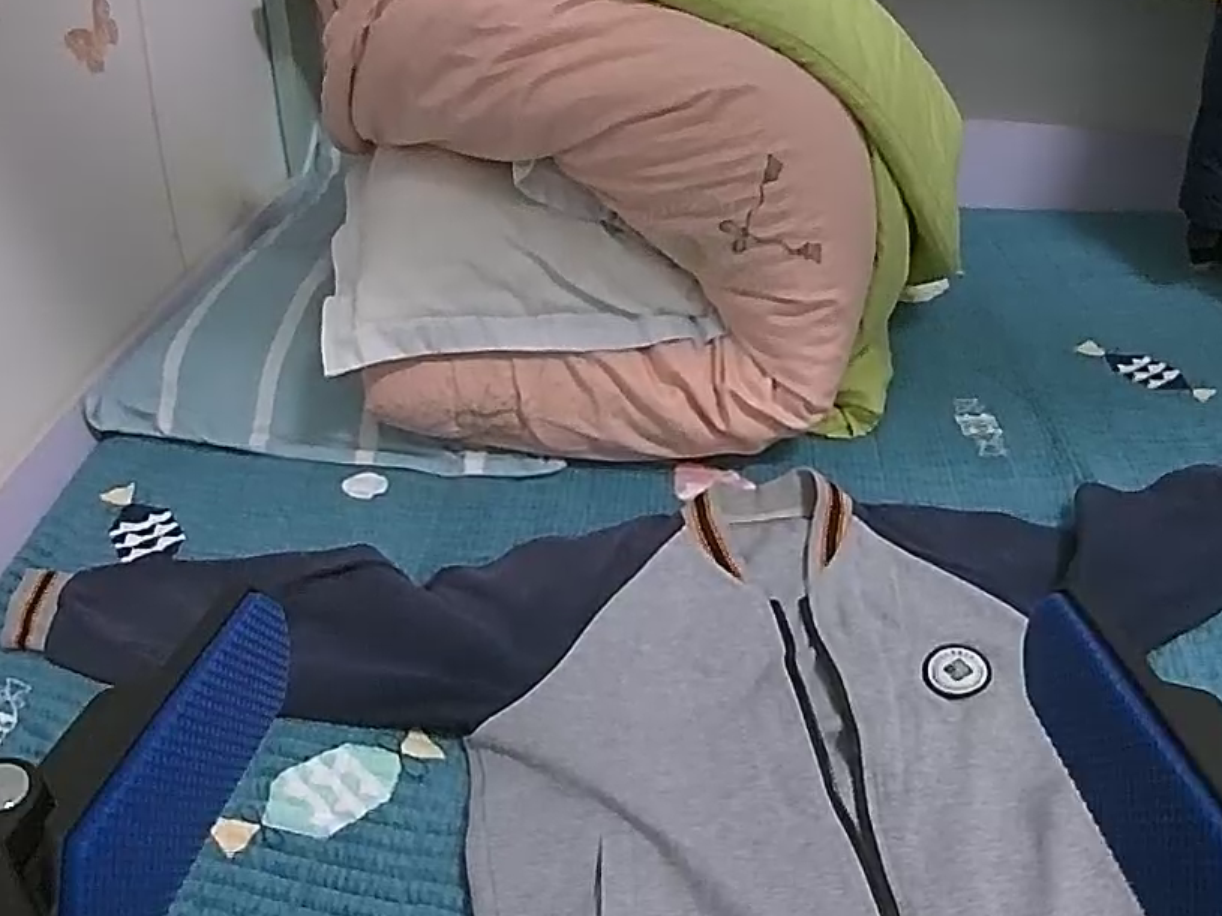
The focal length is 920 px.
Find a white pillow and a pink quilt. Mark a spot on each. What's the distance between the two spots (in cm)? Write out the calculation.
White pillow: pixel (444, 258), depth ≈ 78.4 cm
Pink quilt: pixel (461, 42), depth ≈ 73.4 cm
Offset across the image ≈ 18.0 cm
Depth offset = 78.4 - 73.4 = 5.0 cm
Distance = √(offset across the image² + depth offset²) = √(18.0² + 5.0²) = 18.7 cm
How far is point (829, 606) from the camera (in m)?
0.67
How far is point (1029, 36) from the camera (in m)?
1.24
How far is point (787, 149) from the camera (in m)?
0.75
